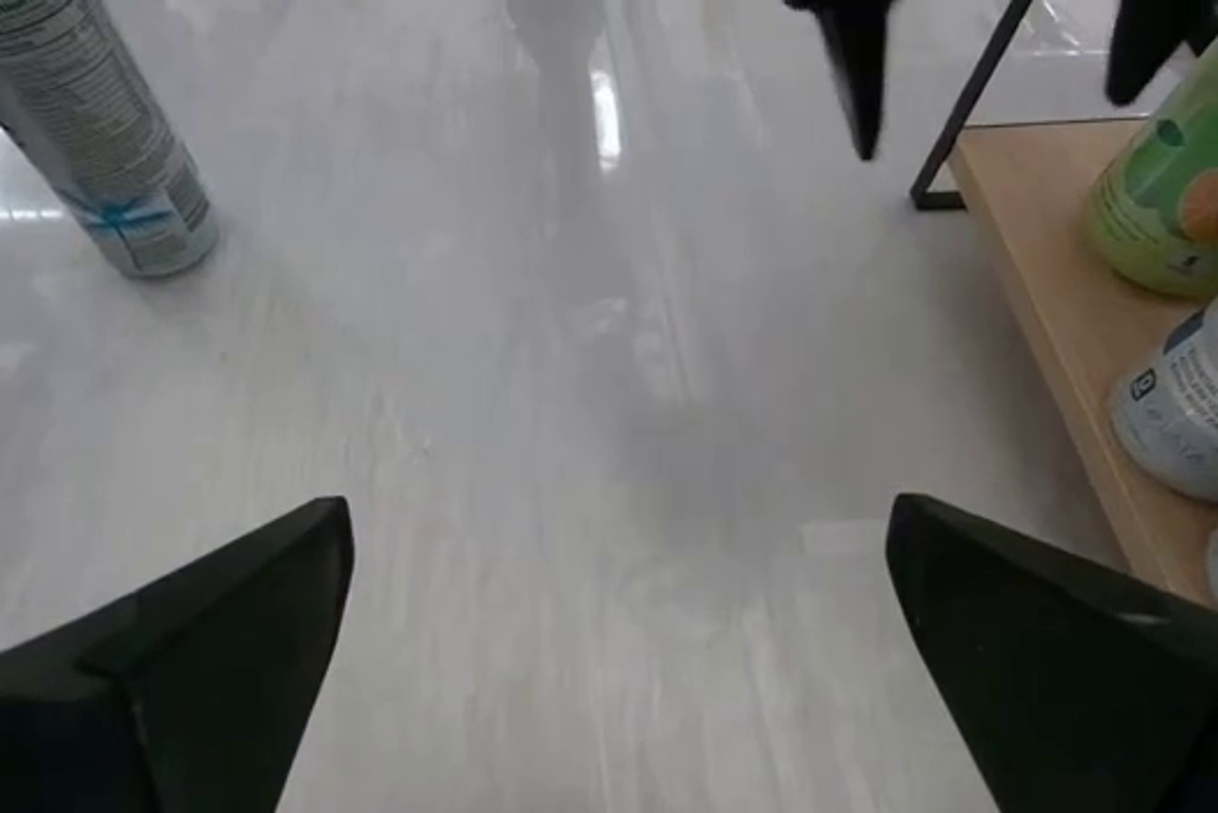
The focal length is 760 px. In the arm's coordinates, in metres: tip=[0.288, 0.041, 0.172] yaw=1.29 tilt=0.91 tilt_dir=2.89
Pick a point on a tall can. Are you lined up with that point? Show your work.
Tall can: pixel (38, 56)
Spot straight below the gripper: (607, 742)
Offset right in the picture: about -0.191 m
Offset up in the picture: about 0.196 m
Picture right, in the arm's axes = (cos(yaw), sin(yaw)) = (cos(1.29), sin(1.29)) = (0.277, 0.961)
Picture up, in the arm's axes = (-sin(yaw), cos(yaw)) = (-0.961, 0.277)
Move = offset right * picture right + offset up * picture up = -0.191 * (0.277, 0.961) + 0.196 * (-0.961, 0.277) = (-0.241, -0.129) m
Goal = tip + move = (0.288, 0.041) + (-0.241, -0.129) = (0.047, -0.088) m
Length of the move = sqrt((-0.241)^2 + (-0.129)^2) = 0.273 m
Lined up (within 0.02 m)? 0.273 >= 0.02, so no
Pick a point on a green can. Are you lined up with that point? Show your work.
Green can: pixel (1191, 209)
Spot straight below the gripper: (607, 742)
Offset right in the picture: about 0.212 m
Offset up in the picture: about 0.163 m
Picture right, in the arm's axes = (cos(yaw), sin(yaw)) = (cos(1.29), sin(1.29)) = (0.277, 0.961)
Picture up, in the arm's axes = (-sin(yaw), cos(yaw)) = (-0.961, 0.277)
Move = offset right * picture right + offset up * picture up = 0.212 * (0.277, 0.961) + 0.163 * (-0.961, 0.277) = (-0.098, 0.249) m
Goal = tip + move = (0.288, 0.041) + (-0.098, 0.249) = (0.190, 0.290) m
Length of the move = sqrt((-0.098)^2 + 0.249^2) = 0.268 m
Lined up (within 0.02 m)? 0.268 >= 0.02, so no
